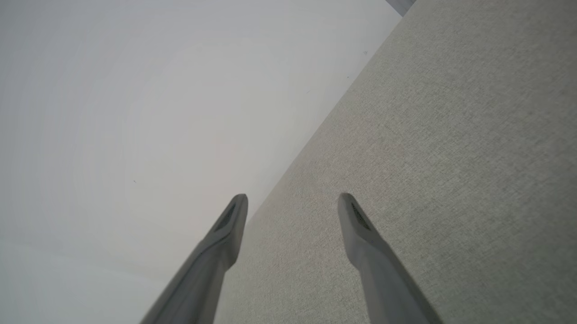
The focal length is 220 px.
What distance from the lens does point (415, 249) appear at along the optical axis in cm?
16.5

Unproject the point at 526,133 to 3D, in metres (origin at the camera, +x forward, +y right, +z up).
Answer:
(0.133, 0.150, 0.018)

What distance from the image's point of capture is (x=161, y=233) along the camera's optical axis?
2.680 ft

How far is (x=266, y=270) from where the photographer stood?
349 millimetres

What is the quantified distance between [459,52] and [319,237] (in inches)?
9.40

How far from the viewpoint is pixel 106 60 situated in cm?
52.2

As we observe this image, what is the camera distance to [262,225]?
44.8cm

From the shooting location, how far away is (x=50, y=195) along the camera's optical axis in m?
0.714

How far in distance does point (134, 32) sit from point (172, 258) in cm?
80.0

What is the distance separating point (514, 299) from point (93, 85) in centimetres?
80.1

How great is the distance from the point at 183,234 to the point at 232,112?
1.715 ft

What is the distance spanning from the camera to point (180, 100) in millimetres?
577

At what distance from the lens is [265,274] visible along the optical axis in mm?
347

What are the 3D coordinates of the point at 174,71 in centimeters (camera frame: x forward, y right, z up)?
(54.1, -27.6, 22.2)

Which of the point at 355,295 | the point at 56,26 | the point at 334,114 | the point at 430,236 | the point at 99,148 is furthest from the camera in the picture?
the point at 99,148

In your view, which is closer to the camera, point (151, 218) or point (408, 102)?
point (408, 102)

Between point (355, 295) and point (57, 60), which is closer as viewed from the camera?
point (355, 295)

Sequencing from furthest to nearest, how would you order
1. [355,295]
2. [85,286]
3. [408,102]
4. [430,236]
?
1. [85,286]
2. [408,102]
3. [355,295]
4. [430,236]

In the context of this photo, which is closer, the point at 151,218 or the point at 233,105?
the point at 233,105

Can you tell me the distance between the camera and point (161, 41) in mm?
507

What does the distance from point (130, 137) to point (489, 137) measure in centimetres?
75.7

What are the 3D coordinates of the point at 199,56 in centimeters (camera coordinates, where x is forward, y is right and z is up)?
(52.5, -20.8, 25.1)

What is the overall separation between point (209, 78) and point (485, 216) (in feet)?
1.890
